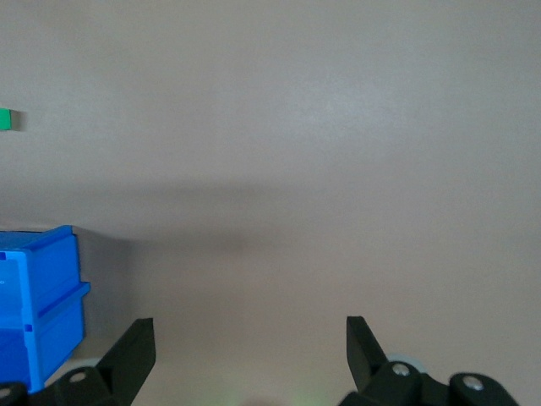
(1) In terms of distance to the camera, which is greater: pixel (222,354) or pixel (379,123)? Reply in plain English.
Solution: Of pixel (222,354) and pixel (379,123), the camera is farther from pixel (222,354).
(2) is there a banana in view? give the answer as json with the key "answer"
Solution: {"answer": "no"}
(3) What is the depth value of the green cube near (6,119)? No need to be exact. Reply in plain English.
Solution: Looking through the camera, the green cube near (6,119) is about 58 cm away.
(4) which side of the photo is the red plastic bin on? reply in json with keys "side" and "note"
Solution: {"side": "left", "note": "the bin is blue, not red"}
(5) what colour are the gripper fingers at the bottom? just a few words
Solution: they're black
